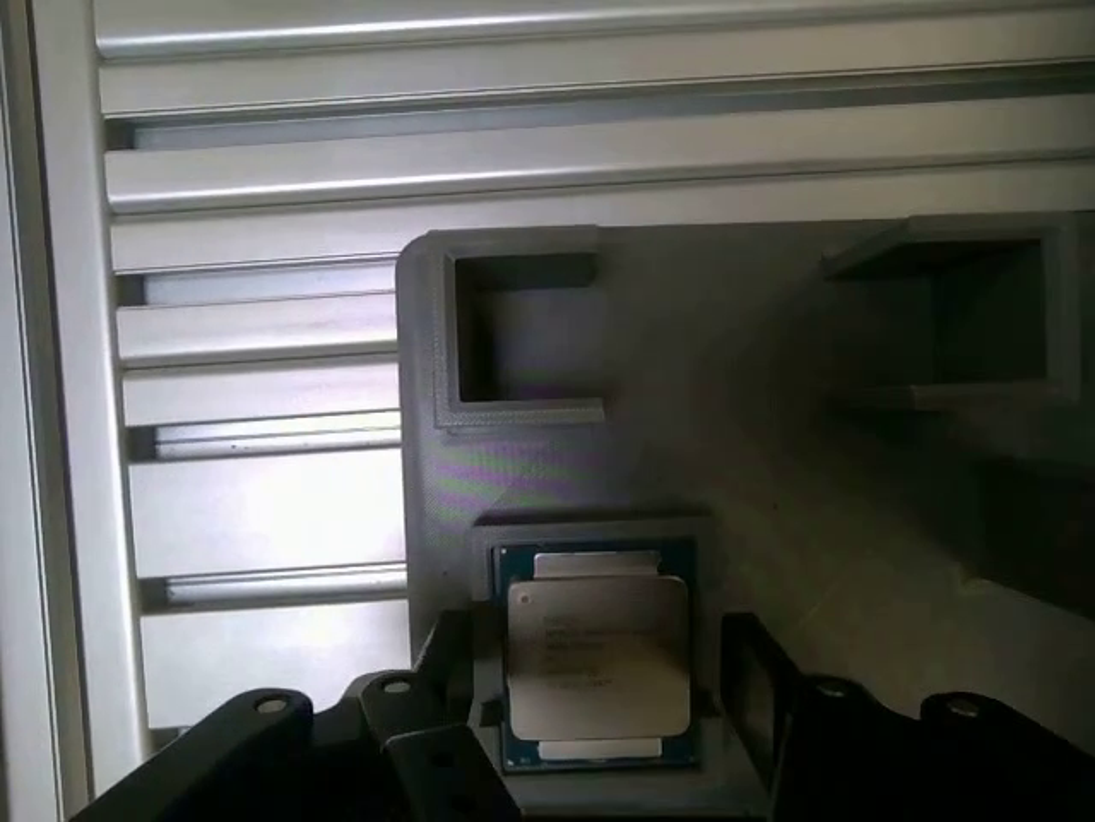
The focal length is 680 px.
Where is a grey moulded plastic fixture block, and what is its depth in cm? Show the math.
Pixel: (1001, 274)
Edge pixels: (951, 218), (955, 410)
Apparent size = √((955 - 951)² + (410 - 218)²) = 192 px
Physical size ≈ 3.7 cm
Depth = focal length · physical size / apparent size = 680 · 3.7 / 192 = 13.1 cm
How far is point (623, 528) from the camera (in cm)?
15.7
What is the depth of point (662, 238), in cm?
16.7
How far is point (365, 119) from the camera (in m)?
0.17
